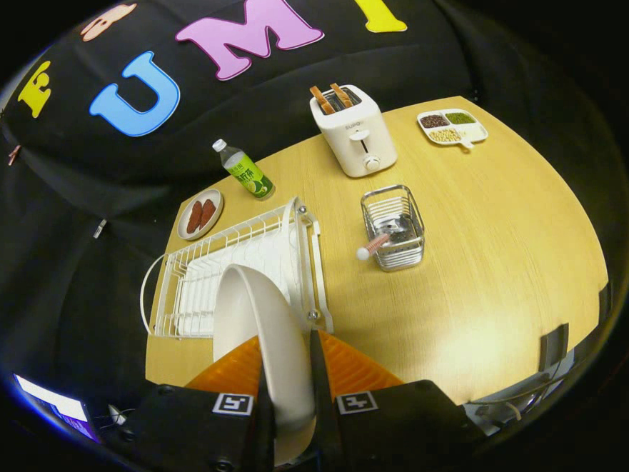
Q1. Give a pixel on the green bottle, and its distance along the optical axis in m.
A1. (246, 171), 0.493 m

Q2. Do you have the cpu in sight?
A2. No

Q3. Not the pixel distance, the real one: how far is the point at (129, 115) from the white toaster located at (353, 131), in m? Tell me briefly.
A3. They're about 0.685 m apart.

